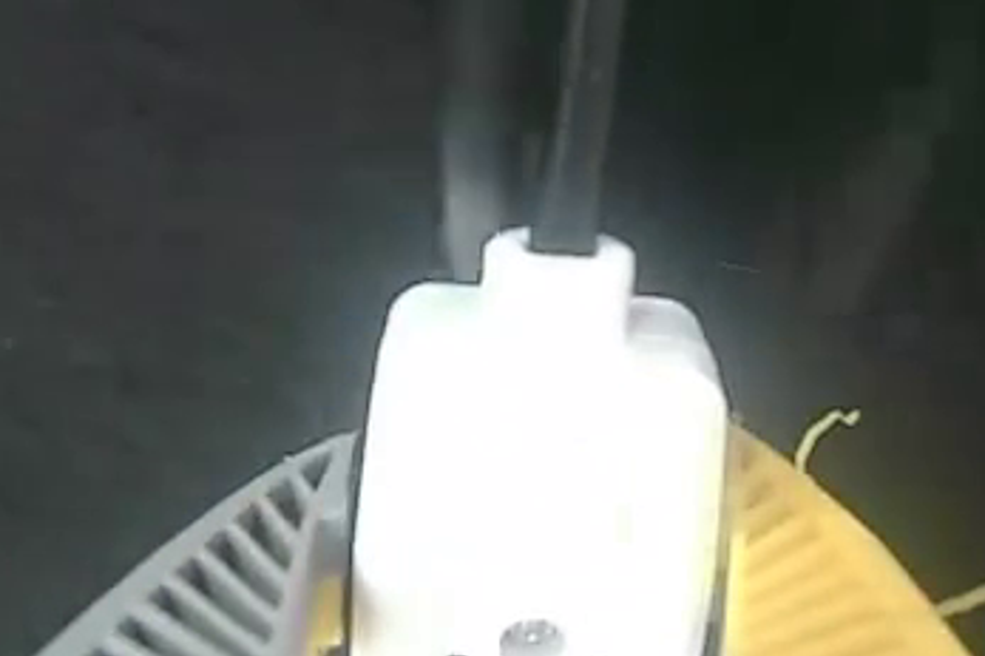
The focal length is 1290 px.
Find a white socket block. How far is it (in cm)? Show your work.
Location: (546, 427)
Opposite edges: (357, 534), (714, 557)
Size in the image = √((714 − 357)² + (557 − 534)²) = 358 px
Real size ≈ 3.2 cm
Depth = focal length × real size / size in the image = 1290 × 3.2 / 358 = 11.5 cm
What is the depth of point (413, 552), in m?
0.115
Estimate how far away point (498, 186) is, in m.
0.155
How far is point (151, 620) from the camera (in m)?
0.097
